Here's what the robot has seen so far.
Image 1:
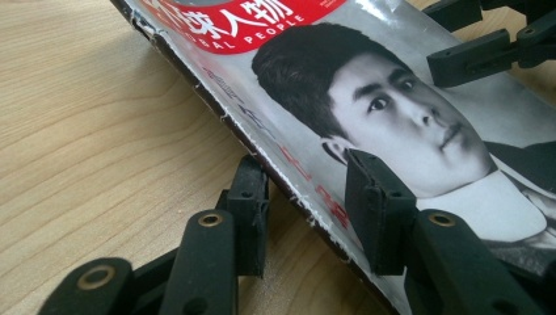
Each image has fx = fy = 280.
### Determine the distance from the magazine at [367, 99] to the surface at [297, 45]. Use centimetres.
5.5 centimeters

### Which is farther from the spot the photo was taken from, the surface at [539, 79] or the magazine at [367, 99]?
the surface at [539, 79]

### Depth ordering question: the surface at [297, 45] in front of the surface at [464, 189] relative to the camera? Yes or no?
no

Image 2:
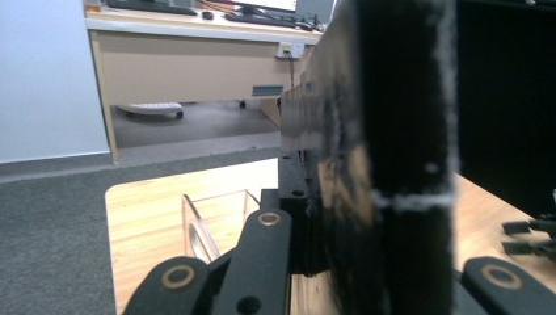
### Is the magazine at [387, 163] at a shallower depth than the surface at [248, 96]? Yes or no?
yes

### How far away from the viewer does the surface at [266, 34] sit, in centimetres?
153.8 centimeters

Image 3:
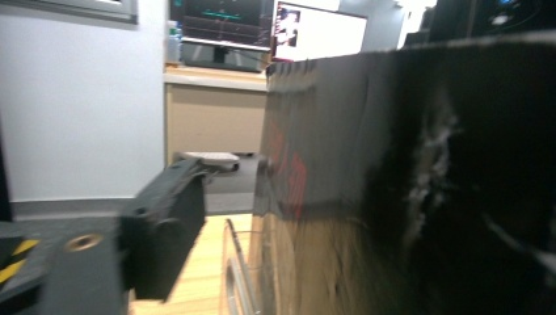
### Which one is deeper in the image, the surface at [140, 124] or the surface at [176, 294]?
the surface at [140, 124]

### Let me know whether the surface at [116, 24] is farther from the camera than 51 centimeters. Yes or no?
yes

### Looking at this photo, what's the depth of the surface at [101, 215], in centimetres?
143.9 centimeters

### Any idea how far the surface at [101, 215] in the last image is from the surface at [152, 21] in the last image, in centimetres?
98.0 centimeters

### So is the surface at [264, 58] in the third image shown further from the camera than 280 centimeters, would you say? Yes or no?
no

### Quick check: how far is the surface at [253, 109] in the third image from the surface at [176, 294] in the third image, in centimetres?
123.6 centimeters

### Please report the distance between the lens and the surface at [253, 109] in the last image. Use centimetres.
149.0 centimeters

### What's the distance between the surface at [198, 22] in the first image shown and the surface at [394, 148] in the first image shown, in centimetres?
12.9 centimeters

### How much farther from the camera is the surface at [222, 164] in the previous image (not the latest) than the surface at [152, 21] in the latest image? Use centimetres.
44.2 centimeters

